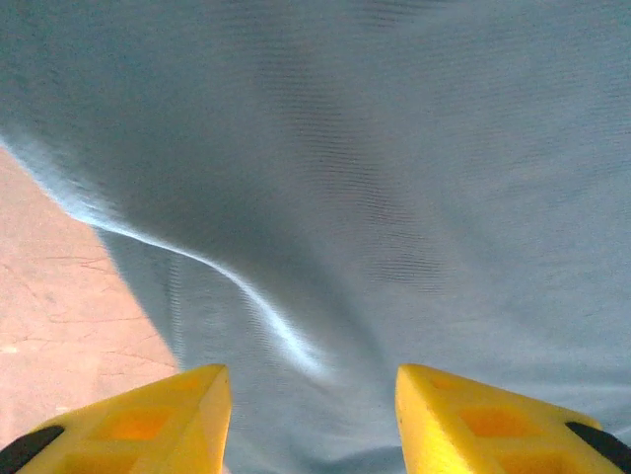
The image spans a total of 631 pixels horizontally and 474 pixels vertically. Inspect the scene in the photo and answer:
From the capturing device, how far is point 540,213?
0.141 meters

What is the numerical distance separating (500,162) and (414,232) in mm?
36

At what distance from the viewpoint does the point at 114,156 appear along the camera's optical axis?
103 millimetres

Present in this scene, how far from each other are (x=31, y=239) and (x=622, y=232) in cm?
21.4

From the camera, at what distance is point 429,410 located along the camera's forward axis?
0.069m

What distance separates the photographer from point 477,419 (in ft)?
0.234

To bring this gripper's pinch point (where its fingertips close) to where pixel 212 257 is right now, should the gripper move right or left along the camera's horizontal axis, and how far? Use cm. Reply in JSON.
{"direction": "left", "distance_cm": 3.3}

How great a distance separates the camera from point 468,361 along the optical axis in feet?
0.646

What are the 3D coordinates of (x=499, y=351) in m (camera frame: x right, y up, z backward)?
(0.096, -0.057, -0.195)

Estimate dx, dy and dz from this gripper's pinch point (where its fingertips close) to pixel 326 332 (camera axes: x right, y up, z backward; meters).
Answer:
(0.006, -0.004, -0.070)

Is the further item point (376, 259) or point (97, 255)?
point (376, 259)

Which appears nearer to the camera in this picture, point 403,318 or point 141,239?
point 141,239

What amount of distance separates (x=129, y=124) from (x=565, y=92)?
0.123 m

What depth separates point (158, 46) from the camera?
0.293ft

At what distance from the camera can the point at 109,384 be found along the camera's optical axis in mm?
162

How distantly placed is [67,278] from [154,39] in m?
0.082

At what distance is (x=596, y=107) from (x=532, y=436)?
106 mm

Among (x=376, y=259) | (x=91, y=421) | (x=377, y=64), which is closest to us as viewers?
(x=91, y=421)

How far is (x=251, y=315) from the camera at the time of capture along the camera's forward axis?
0.492 ft

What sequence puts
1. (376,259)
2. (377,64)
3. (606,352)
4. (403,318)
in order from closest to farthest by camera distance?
1. (377,64)
2. (376,259)
3. (403,318)
4. (606,352)

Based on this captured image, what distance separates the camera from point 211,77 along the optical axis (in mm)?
95

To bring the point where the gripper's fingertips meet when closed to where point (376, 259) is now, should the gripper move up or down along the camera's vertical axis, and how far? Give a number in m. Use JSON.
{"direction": "up", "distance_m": 0.028}

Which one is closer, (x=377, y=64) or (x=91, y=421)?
(x=91, y=421)

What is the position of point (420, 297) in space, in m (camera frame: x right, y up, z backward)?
(0.046, -0.024, -0.159)

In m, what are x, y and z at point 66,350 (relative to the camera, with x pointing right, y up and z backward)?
(-0.092, -0.042, -0.145)

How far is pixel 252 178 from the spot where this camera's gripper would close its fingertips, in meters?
0.060

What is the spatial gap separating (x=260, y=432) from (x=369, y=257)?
4.97 inches
